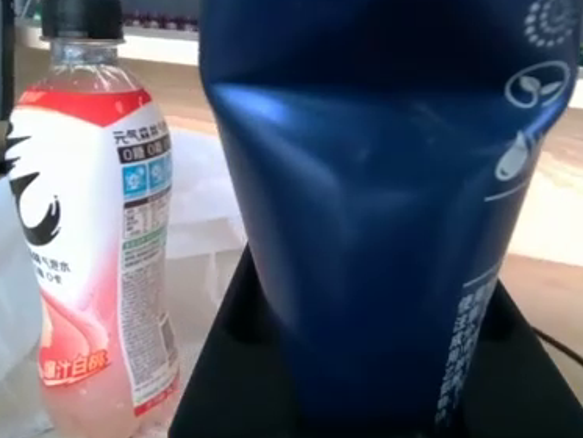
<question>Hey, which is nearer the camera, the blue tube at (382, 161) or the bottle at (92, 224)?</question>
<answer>The blue tube is closest.</answer>
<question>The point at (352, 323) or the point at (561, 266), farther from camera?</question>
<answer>It would be the point at (561, 266).</answer>
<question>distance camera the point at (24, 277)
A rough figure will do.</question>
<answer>Depth: 28 centimeters.</answer>
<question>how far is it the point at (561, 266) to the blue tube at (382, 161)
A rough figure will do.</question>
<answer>About 50 centimeters, straight-line.</answer>
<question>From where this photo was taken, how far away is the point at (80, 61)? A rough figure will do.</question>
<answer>Roughly 21 centimeters from the viewpoint.</answer>
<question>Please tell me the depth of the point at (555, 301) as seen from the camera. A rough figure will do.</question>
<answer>I'd estimate 43 centimeters.</answer>
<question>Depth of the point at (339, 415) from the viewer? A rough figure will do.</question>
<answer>Somewhere near 7 centimeters.</answer>
